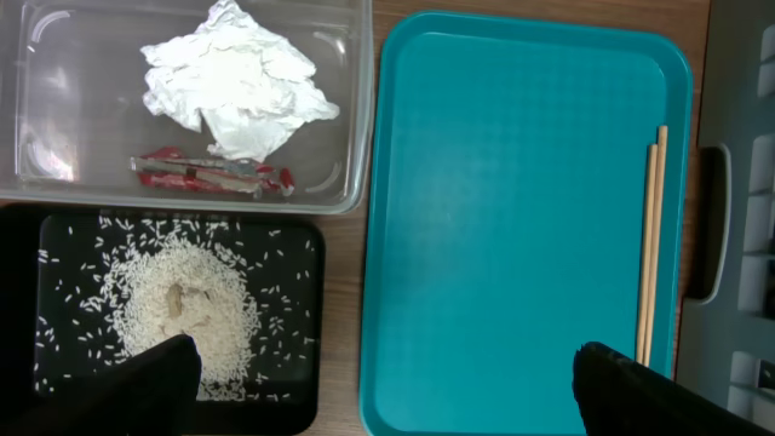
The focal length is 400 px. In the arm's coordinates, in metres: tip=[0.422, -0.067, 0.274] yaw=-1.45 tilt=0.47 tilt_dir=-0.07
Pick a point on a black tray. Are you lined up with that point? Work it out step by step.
Black tray: at (41, 224)
Spot straight below the gripper: (359, 255)
Gap right in the image ≈ -0.285 m
Gap up in the image ≈ 0.029 m
Image right, in the arm's axes = (cos(yaw), sin(yaw)) = (cos(-1.45), sin(-1.45)) = (0.121, -0.993)
Image up, in the arm's axes = (-sin(yaw), cos(yaw)) = (0.993, 0.121)
Move = gap right × image right + gap up × image up = -0.285 × (0.121, -0.993) + 0.029 × (0.993, 0.121) = (-0.006, 0.287) m
Goal = tip + move = (0.422, -0.067) + (-0.006, 0.287) = (0.416, 0.220) m
Length of the move = √((-0.006)² + 0.287²) = 0.287 m
Lined up (within 0.02 m)? 0.287 ≥ 0.02, so no
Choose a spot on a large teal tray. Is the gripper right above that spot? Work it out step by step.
Large teal tray: at (526, 103)
Spot straight below the gripper: (359, 255)
Gap right in the image ≈ 0.160 m
Gap up in the image ≈ 0.148 m
Image right, in the arm's axes = (cos(yaw), sin(yaw)) = (cos(-1.45), sin(-1.45)) = (0.121, -0.993)
Image up, in the arm's axes = (-sin(yaw), cos(yaw)) = (0.993, 0.121)
Move = gap right × image right + gap up × image up = 0.160 × (0.121, -0.993) + 0.148 × (0.993, 0.121) = (0.166, -0.141) m
Goal = tip + move = (0.422, -0.067) + (0.166, -0.141) = (0.588, -0.208) m
Length of the move = √(0.166² + (-0.141)²) = 0.218 m
Lined up (within 0.02 m)? 0.218 ≥ 0.02, so no
